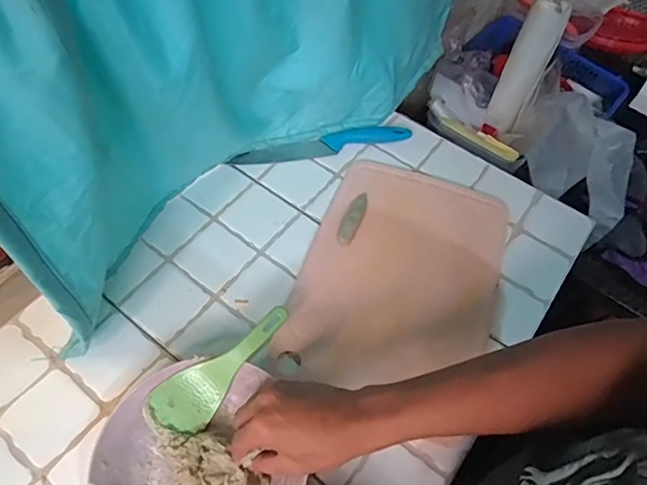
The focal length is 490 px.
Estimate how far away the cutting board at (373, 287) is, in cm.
61.7
